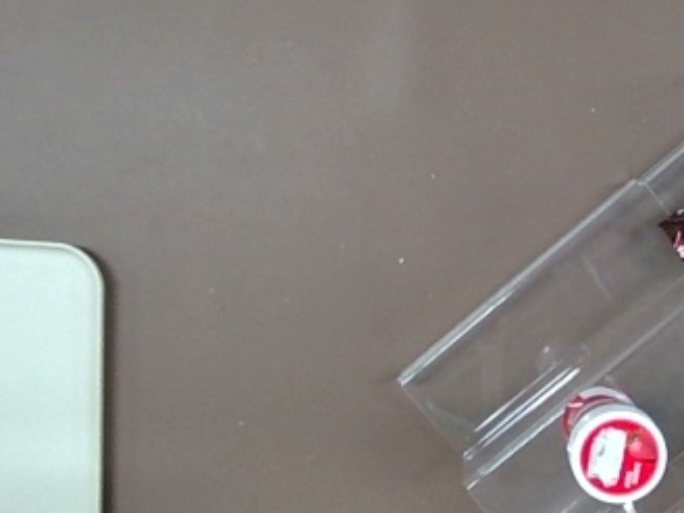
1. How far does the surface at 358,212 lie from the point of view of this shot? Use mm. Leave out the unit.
615
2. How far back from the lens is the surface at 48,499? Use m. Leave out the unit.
0.671
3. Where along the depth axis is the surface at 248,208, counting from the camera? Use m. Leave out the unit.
0.632
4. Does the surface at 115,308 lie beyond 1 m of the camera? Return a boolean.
False
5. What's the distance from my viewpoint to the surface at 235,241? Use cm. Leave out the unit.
63.5
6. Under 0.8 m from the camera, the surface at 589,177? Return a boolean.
True
